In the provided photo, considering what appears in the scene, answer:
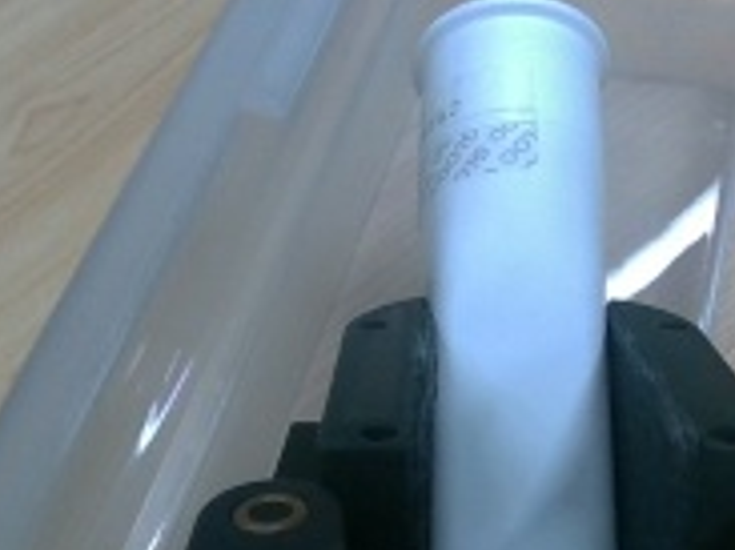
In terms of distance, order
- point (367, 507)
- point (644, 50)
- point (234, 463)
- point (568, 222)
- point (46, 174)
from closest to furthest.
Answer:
point (367, 507) < point (568, 222) < point (234, 463) < point (644, 50) < point (46, 174)

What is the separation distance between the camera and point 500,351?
9.5 centimetres

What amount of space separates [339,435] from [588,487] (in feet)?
0.097

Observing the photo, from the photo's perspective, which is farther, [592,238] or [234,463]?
[234,463]

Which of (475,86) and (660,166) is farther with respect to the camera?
(660,166)

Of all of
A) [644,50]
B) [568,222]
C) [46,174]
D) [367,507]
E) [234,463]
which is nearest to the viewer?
[367,507]

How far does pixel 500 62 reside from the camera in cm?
11.4

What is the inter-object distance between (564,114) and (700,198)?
0.218 ft

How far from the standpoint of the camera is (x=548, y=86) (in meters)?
0.112

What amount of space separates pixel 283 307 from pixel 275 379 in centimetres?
1.4

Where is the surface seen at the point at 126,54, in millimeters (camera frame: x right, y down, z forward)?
(-58, -53, 223)

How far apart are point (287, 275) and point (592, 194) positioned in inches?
2.83

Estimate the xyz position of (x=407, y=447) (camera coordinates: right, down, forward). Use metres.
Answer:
(0.004, 0.015, 0.077)

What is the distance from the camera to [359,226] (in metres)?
0.176

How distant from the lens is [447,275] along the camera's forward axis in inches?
4.04

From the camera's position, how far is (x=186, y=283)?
0.157m

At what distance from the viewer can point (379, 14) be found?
17.8 centimetres

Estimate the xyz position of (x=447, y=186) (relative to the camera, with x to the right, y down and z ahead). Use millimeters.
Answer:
(10, -11, 109)

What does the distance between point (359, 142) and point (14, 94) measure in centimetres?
9.8

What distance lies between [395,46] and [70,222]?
8.0cm

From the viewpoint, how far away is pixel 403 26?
188 millimetres

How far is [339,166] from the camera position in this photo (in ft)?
0.566

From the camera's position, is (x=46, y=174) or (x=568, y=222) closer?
(x=568, y=222)
